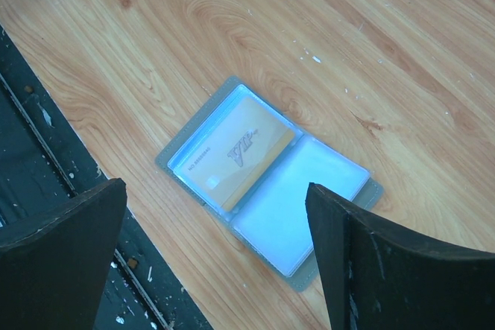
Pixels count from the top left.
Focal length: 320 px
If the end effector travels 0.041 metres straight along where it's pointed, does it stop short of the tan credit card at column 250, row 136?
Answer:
yes
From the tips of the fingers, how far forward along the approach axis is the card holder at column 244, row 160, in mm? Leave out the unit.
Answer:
79
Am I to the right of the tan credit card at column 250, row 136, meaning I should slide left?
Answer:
no
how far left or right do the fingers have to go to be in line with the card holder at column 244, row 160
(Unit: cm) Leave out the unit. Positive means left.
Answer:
-2.0
